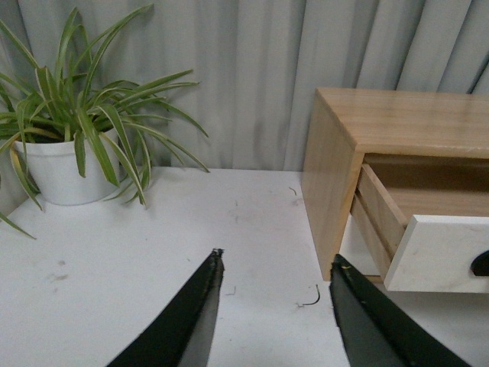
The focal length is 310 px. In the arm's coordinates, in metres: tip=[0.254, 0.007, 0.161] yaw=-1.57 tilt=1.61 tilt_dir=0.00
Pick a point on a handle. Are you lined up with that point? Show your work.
Handle: at (479, 267)
Spot straight below the gripper: below the image
Gap right in the image: about 0.188 m
Gap up in the image: about 0.107 m
Image right, in the arm's axes = (cos(yaw), sin(yaw)) = (cos(-1.57), sin(-1.57)) = (0.001, -1.000)
Image up, in the arm's axes = (-sin(yaw), cos(yaw)) = (1.000, 0.001)
Move = gap right * image right + gap up * image up = 0.188 * (0.001, -1.000) + 0.107 * (1.000, 0.001) = (0.107, -0.188) m
New position = tip + move = (0.254, 0.007) + (0.107, -0.188) = (0.361, -0.181) m
Length of the move = sqrt(0.107^2 + (-0.188)^2) = 0.216 m
Lined up (within 0.02 m)? 0.216 >= 0.02, so no
